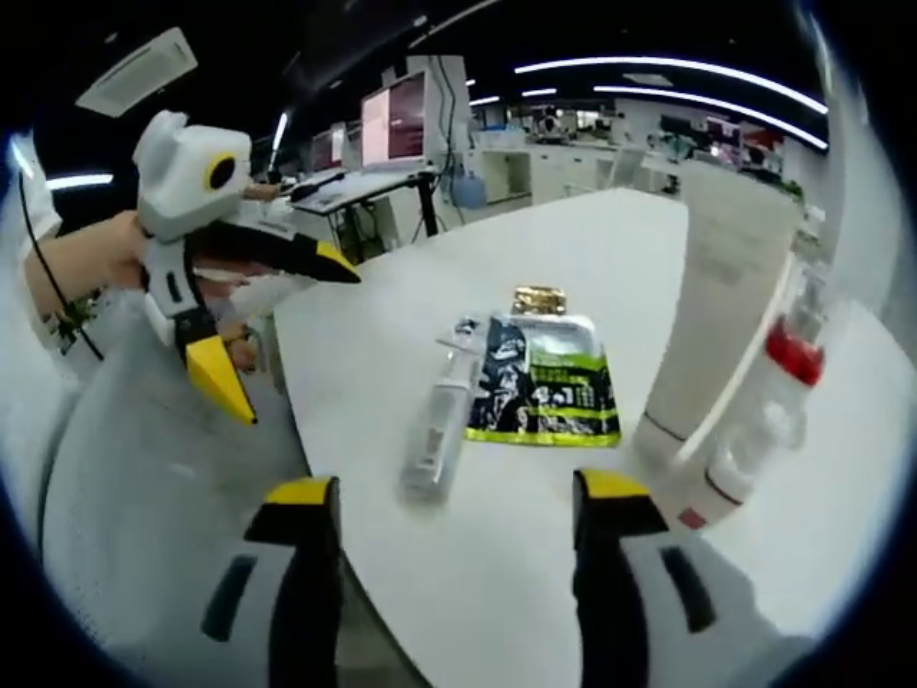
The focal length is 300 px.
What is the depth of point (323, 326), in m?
0.373
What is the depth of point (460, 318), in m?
0.339
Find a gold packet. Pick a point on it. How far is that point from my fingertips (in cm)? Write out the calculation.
Where the fingertips would meet: pixel (480, 464), depth ≈ 12.8 cm
Gold packet: pixel (533, 300), depth ≈ 34.6 cm
Forward = object depth − fingertip depth = 34.6 − 12.8 = 21.8 cm
Right of the fingertips ≈ 8.1 cm
Down from the fingertips ≈ -10.5 cm
Straight-line distance = √(forward² + right² + down²) = √(21.8² + 8.1² + (-10.5)²) = 25.5 cm
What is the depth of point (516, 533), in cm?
15.2
